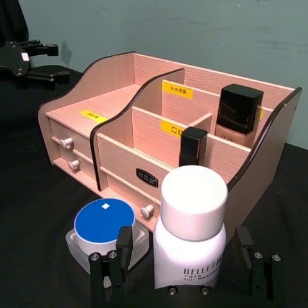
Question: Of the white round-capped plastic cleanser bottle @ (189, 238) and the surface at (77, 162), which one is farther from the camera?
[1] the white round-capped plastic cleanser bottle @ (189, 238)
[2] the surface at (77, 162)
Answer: 2

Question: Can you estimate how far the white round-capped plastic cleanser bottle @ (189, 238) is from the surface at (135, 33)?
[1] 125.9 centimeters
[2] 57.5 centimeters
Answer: 2

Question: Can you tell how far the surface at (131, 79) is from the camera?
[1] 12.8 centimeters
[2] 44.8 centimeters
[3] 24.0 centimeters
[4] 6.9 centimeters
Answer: 2

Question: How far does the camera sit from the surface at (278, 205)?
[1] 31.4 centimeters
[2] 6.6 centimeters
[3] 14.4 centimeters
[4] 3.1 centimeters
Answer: 1

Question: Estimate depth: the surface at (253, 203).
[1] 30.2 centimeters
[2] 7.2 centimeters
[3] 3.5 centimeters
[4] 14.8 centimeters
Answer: 1

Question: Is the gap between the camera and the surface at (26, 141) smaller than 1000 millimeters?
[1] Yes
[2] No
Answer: 1

